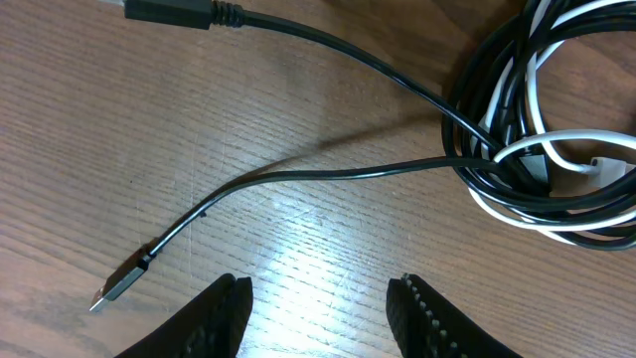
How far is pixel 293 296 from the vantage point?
0.188 m

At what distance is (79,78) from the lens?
15.6 cm

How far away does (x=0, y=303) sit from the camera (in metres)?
0.200

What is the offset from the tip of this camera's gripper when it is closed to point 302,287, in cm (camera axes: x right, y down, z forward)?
(-1.0, 2.9, 9.1)

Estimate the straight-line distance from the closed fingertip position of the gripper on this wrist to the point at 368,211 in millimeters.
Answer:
80

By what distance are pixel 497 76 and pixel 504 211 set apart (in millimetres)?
69

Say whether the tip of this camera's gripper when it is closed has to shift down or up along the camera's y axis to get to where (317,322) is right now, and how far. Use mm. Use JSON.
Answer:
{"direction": "down", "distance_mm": 52}

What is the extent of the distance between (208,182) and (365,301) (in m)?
0.110

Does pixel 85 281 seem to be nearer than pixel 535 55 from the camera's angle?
No

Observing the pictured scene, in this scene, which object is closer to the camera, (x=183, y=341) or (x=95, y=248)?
(x=183, y=341)

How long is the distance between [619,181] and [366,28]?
0.411 ft

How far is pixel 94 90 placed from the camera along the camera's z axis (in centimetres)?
15.7

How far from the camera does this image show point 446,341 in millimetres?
67

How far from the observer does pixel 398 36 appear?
0.143m

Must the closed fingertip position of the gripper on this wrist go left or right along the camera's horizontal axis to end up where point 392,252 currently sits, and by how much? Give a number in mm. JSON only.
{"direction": "right", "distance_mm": 40}

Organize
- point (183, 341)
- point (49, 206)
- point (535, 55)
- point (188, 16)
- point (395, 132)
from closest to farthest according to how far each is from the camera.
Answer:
point (183, 341) < point (188, 16) < point (535, 55) < point (395, 132) < point (49, 206)

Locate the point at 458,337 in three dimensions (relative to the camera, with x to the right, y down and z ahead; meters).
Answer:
(0.027, 0.031, 0.063)

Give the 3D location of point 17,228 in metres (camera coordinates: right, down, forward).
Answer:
(-0.174, 0.028, 0.183)

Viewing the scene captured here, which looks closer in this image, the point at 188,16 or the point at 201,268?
the point at 188,16

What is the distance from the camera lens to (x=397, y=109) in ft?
0.499

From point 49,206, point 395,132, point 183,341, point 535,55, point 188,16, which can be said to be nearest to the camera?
point 183,341

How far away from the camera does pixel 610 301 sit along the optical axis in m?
0.177

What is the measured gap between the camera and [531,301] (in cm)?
18.0

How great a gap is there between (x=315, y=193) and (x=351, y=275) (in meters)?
0.053

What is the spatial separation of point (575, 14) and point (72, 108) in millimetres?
228

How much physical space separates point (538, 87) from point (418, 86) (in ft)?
0.192

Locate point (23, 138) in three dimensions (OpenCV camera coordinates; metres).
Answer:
(-0.155, -0.021, 0.167)
